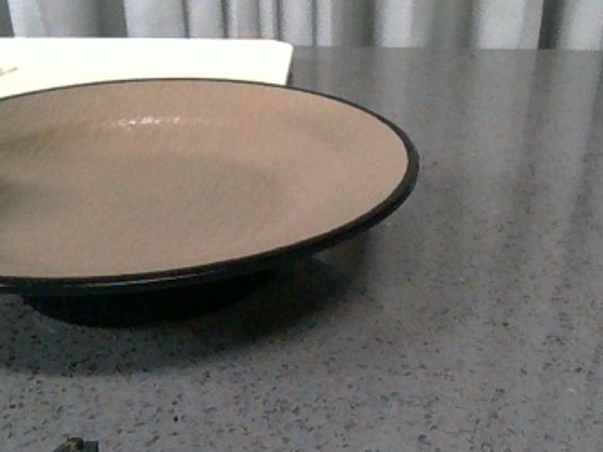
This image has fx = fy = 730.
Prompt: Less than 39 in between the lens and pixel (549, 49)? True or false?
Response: True

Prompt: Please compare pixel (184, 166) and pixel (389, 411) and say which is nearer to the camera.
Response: pixel (389, 411)

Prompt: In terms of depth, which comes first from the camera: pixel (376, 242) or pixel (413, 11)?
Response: pixel (376, 242)

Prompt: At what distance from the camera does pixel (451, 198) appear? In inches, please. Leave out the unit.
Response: 14.9

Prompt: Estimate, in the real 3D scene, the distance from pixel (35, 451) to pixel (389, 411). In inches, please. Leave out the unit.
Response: 4.2

